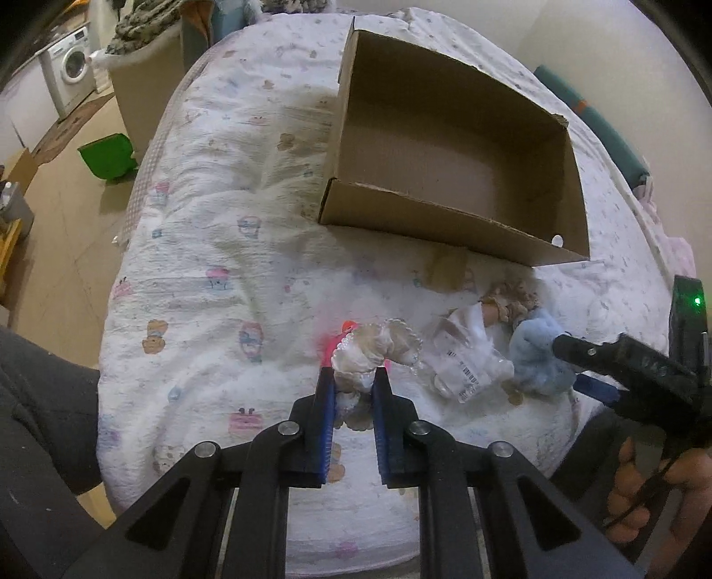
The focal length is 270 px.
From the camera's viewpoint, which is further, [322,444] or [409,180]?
[409,180]

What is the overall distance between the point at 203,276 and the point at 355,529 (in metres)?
0.22

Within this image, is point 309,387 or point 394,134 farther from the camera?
point 394,134

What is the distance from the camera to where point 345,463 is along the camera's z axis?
6.27 inches

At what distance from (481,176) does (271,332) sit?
30.7cm

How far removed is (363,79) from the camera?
0.757ft

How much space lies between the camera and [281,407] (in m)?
0.17

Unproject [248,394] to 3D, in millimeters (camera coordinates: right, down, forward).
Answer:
(-72, 63, 172)

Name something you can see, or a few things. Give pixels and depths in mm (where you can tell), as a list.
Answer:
- light blue plush [539, 356]: 189 mm
- cream frilly soft toy [374, 351]: 108 mm
- washing machine [71, 67]
- laundry basket [147, 84]
- patterned bedspread [213, 232]: 206 mm
- crinkly plastic wrapper [467, 356]: 192 mm

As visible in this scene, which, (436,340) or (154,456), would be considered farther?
(436,340)

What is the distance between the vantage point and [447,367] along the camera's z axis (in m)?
0.19

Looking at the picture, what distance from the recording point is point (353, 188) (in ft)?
0.54

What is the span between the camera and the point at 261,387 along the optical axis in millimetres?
178

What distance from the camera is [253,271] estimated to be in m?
0.20

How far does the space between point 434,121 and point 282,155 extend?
0.647 ft

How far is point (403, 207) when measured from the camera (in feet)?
0.60

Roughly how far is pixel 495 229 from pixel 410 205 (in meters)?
0.07

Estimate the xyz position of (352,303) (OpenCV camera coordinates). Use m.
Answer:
(0.000, 0.000, 0.219)
